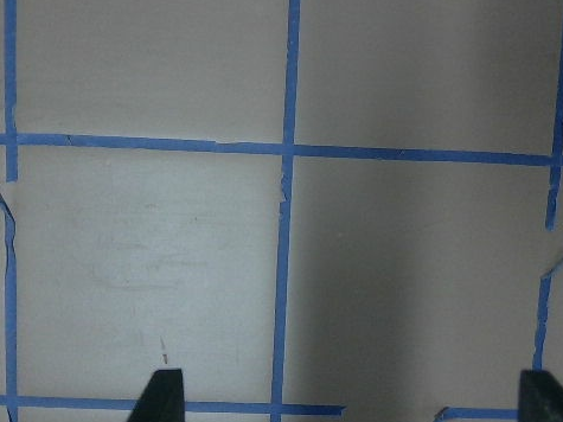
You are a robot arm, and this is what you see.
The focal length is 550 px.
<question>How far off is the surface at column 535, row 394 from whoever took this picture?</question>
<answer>13.4 centimeters.</answer>
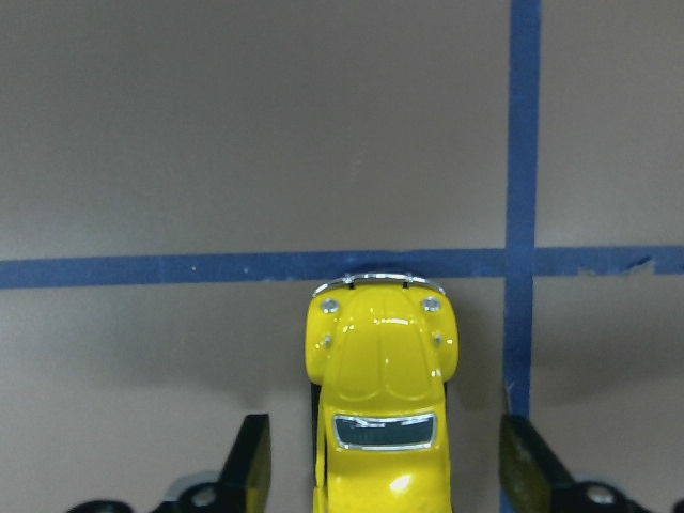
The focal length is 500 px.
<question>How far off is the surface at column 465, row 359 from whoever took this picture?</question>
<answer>17.4 centimeters.</answer>
